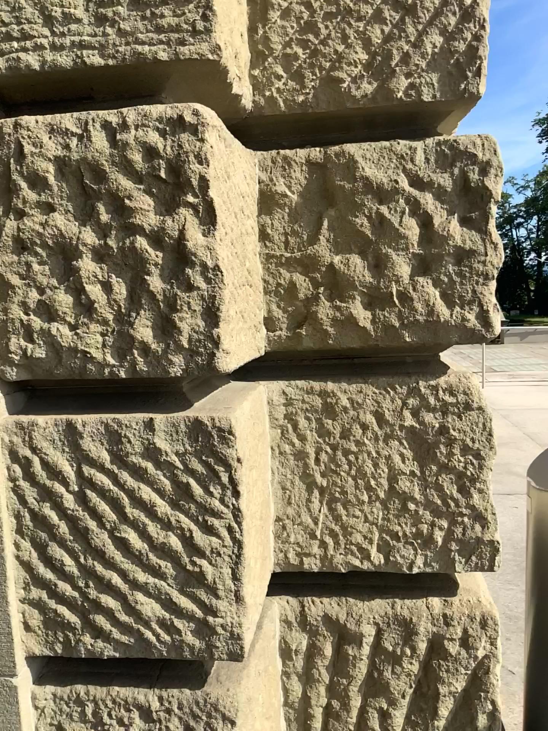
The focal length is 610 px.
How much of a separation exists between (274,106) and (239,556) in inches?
36.1

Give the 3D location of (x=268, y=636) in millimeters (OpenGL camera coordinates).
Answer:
(-10, -642, -1403)

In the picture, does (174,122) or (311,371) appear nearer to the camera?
(174,122)

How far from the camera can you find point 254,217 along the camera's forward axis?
1.16 meters

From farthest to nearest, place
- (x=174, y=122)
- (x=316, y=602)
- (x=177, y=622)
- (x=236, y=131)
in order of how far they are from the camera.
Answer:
(x=316, y=602)
(x=236, y=131)
(x=177, y=622)
(x=174, y=122)

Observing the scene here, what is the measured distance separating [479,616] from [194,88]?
4.18 feet

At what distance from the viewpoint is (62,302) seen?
1033mm

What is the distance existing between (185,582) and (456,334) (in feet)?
2.46

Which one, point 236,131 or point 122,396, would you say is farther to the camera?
point 236,131

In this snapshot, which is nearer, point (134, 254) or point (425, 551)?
point (134, 254)

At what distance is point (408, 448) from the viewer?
1359mm

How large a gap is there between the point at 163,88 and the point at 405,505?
986 mm

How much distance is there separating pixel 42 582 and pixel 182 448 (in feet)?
1.19

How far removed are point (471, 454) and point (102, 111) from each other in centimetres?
100

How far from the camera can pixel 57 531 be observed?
1078 millimetres

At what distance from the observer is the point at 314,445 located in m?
1.39

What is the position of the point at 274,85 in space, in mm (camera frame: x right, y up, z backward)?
(3, 574, -1289)

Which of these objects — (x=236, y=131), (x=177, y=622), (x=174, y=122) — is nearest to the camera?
(x=174, y=122)

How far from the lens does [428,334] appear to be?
1.32 m

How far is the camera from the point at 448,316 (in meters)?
1.31

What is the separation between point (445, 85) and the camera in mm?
1258

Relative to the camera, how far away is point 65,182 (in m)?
1.01

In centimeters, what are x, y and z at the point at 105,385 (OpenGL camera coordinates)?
(-31, -5, -112)
